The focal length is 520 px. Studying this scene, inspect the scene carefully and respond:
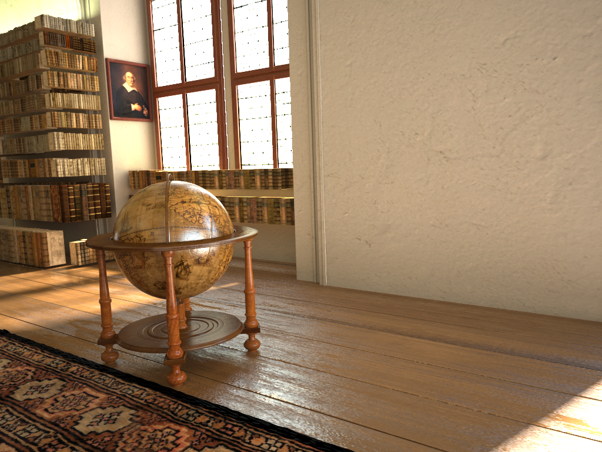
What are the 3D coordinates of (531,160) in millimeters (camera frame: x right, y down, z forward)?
(2138, -704, 4829)

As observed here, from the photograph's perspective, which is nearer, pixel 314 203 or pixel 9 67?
pixel 314 203

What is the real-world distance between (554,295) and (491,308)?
1.95 feet

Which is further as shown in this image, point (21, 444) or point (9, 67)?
point (9, 67)

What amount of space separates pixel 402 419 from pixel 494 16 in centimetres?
381

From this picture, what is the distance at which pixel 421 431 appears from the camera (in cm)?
288

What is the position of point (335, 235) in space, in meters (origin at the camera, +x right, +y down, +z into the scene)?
(0.41, -0.01, 6.23)

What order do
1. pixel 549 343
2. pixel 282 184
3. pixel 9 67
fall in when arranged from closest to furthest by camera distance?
pixel 549 343
pixel 282 184
pixel 9 67

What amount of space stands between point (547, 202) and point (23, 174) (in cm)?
805

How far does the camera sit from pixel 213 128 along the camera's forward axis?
8553 mm

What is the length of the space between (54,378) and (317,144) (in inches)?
150

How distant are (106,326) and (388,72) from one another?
149 inches

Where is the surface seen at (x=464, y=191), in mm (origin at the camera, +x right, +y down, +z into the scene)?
(1641, -451, 5243)

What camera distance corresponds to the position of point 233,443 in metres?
2.76

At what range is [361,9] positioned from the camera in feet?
18.5

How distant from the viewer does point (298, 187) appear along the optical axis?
6576 mm

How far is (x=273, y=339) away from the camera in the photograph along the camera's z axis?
4.48 meters

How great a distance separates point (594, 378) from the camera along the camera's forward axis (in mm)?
3480

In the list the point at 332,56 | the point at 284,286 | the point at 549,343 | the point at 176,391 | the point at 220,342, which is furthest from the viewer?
the point at 284,286

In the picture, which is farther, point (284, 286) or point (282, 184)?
point (282, 184)

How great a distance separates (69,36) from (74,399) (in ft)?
21.8

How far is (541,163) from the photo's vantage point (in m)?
4.78

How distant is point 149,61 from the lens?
9310mm
